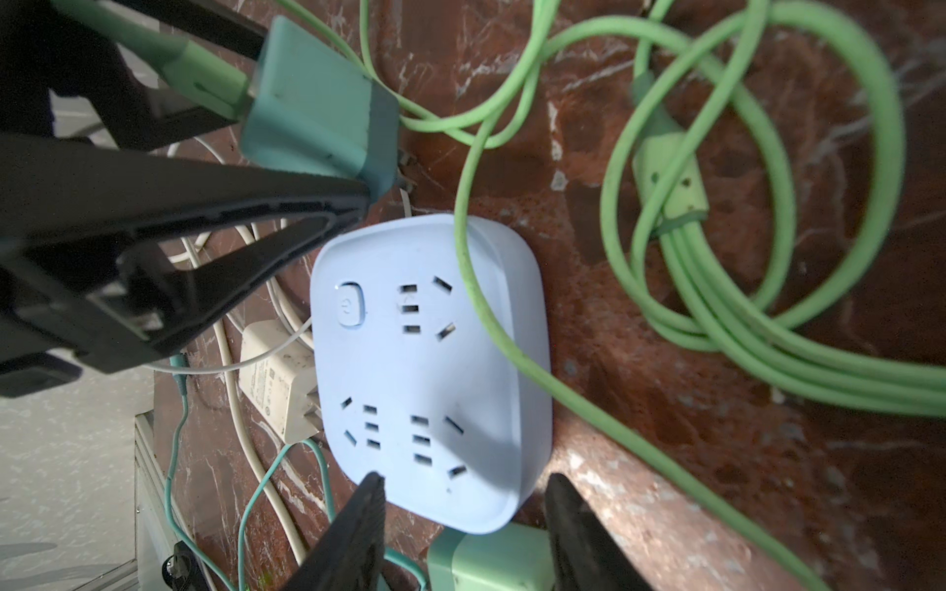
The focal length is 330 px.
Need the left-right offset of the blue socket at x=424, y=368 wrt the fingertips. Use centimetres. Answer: left 1.1
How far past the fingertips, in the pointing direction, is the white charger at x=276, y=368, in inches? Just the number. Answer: 3.4
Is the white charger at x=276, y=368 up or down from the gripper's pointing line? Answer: down
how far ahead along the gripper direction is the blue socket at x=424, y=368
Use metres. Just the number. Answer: 0.027
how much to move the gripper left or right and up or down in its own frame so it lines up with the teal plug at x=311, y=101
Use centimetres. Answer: left 4.4 and up 9.2
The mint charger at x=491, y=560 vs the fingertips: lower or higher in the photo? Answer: lower
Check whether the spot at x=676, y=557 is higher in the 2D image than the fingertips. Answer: no
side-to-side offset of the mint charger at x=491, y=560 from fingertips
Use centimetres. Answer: right 1.2
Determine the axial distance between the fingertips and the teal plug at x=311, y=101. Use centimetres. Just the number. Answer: 5.4
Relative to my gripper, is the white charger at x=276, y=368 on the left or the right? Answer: left
